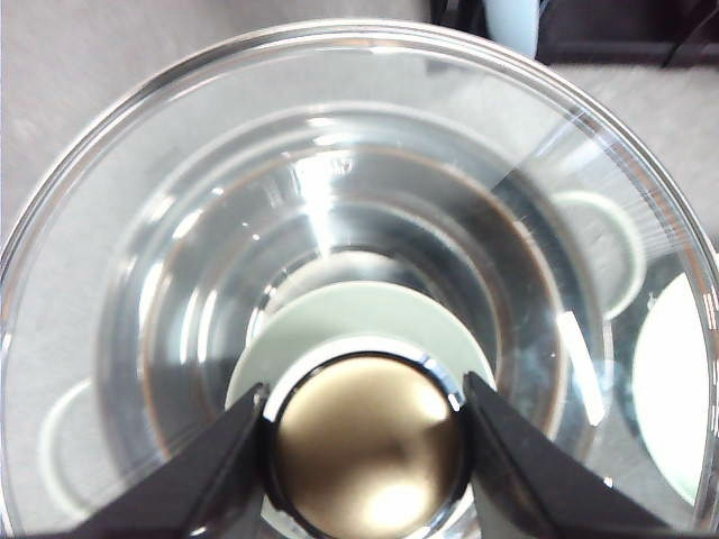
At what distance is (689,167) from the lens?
412 mm

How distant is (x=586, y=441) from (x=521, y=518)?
15.9cm

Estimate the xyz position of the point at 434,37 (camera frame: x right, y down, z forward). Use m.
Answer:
(0.020, -0.078, 0.172)

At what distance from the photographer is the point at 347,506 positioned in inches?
3.82

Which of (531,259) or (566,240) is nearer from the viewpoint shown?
(566,240)

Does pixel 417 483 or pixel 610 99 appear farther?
pixel 610 99

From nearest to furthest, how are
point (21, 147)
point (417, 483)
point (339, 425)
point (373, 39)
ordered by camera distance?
point (417, 483)
point (339, 425)
point (373, 39)
point (21, 147)

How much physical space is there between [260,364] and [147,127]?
93mm

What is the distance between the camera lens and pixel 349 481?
9.4cm

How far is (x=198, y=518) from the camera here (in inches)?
2.59

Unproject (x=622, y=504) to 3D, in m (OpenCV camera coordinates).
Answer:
(0.032, 0.031, 0.067)

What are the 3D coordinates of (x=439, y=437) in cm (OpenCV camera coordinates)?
(1.3, 3.4, 10.4)

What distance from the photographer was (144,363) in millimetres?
229

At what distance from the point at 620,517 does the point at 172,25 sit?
45.0cm

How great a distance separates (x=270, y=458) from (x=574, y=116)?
150 millimetres

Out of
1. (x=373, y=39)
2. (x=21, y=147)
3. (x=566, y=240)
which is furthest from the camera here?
(x=21, y=147)

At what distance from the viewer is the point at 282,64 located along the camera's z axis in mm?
173

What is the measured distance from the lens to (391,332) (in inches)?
4.99

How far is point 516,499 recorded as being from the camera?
0.076m

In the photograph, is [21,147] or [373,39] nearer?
[373,39]

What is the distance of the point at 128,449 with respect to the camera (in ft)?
0.676

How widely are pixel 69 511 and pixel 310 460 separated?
5.50 inches
